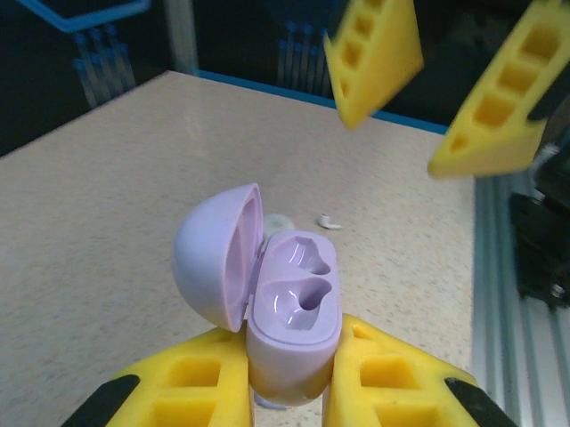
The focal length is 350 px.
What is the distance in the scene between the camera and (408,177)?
562 millimetres

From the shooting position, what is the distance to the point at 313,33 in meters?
0.72

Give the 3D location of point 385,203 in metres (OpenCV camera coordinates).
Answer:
(0.148, -0.014, 0.510)

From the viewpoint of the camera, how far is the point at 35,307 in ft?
1.17

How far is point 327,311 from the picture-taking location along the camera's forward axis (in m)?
0.07

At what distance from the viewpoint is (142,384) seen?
60 mm

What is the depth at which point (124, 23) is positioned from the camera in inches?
26.92

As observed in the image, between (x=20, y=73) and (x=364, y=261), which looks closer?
(x=364, y=261)

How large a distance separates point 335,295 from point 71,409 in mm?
318

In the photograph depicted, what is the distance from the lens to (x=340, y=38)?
15.3 centimetres

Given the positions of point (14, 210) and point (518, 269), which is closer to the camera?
point (518, 269)

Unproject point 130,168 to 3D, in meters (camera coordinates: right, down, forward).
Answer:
(-0.242, -0.069, 0.540)

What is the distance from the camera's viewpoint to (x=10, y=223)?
0.44 m

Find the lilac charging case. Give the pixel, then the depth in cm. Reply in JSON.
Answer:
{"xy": [294, 302], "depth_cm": 8.1}

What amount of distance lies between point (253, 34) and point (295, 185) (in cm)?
44.0

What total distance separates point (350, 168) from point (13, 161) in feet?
1.75

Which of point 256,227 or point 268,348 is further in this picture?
point 256,227

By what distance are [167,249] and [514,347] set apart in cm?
39.5
